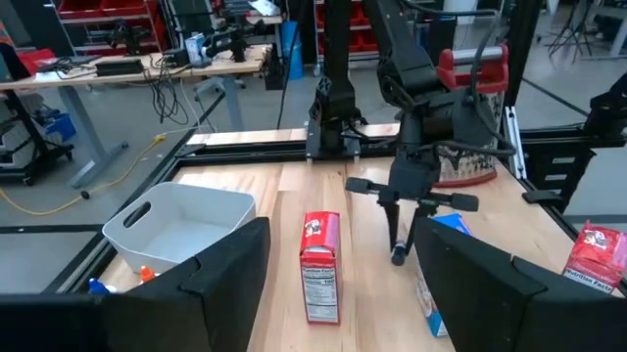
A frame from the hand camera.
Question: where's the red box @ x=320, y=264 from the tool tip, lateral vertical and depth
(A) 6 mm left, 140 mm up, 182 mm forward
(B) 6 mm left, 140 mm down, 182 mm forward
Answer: B

